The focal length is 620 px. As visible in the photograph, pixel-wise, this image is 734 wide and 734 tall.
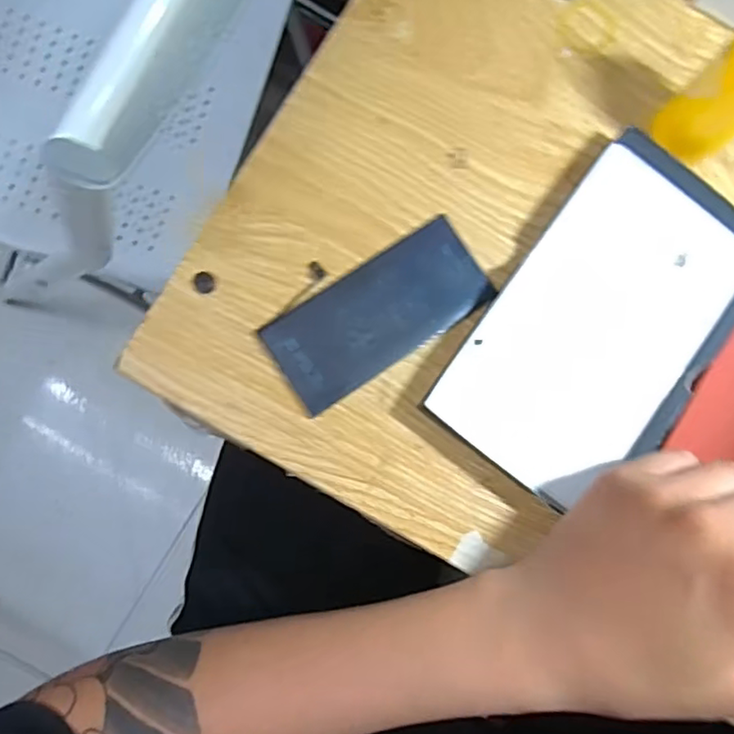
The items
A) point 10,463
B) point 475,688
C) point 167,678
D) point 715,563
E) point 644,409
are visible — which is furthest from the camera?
point 10,463

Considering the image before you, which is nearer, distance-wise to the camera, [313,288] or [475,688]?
[475,688]

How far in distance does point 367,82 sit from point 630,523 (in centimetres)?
23.6

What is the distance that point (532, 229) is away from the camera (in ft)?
1.016

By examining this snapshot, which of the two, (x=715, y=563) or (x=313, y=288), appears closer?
(x=715, y=563)

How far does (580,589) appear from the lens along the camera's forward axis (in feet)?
0.754

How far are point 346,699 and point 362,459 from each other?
4.08 inches

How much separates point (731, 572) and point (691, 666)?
3.7 cm

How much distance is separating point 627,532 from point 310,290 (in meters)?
0.174

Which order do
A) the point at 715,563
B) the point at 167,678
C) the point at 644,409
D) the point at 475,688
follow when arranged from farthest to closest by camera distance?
the point at 644,409
the point at 167,678
the point at 475,688
the point at 715,563

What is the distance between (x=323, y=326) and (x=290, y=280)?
0.028 metres

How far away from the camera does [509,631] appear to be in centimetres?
23.6

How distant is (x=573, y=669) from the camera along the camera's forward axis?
22.4 centimetres

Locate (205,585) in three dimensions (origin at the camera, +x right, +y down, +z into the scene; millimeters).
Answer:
(-114, 155, 434)

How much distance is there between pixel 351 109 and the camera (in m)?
0.306

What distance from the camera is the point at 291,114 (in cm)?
30.2

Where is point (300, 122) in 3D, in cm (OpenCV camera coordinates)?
(-3.2, -11.8, 30.2)

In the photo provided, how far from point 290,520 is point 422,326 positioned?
0.607 feet

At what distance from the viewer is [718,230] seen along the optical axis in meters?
0.315

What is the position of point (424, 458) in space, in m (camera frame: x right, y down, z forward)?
(0.027, 0.044, 0.291)

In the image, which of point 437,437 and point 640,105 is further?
point 640,105

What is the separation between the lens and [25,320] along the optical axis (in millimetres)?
1003

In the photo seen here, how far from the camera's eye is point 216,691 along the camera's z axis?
0.272m
